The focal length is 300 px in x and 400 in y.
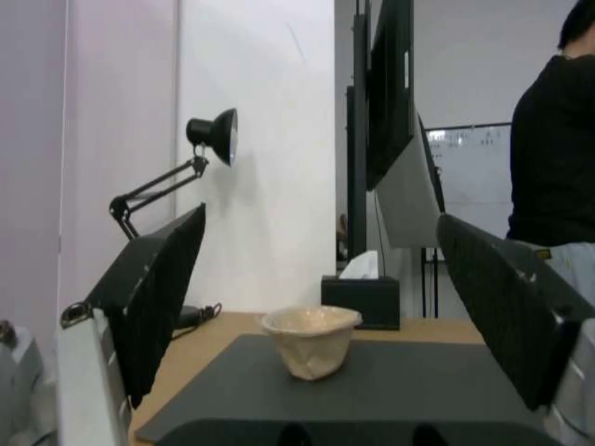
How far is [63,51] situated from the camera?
3.323 ft

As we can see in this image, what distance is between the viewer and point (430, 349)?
602 mm

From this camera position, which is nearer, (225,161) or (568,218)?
(225,161)

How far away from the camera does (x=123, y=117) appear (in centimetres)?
99.2

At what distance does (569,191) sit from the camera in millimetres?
1145

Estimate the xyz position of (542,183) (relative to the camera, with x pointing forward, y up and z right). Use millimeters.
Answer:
(1215, 125, 1009)

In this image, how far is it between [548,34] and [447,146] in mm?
1255

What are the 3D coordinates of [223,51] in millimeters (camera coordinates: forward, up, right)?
(1001, 432, -241)

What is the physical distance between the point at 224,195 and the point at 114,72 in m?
0.49

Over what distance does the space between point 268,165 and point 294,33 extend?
332mm

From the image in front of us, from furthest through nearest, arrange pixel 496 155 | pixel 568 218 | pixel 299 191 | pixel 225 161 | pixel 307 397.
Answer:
pixel 496 155, pixel 568 218, pixel 299 191, pixel 225 161, pixel 307 397

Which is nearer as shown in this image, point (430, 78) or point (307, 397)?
point (307, 397)

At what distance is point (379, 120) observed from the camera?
3.494ft

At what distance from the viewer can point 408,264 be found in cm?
302.5

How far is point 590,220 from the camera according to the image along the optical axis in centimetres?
111.1

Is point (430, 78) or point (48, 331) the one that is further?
point (430, 78)

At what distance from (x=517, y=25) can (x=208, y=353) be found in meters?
3.55

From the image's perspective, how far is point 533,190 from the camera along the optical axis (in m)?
1.24

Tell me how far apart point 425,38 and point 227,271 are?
2.88 metres

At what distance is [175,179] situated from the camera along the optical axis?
99.6cm

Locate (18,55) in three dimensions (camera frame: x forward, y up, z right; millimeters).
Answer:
(862, 364, -798)

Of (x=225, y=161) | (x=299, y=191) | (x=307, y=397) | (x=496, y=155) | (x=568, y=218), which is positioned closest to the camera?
(x=307, y=397)

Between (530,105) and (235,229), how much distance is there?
1.31 meters
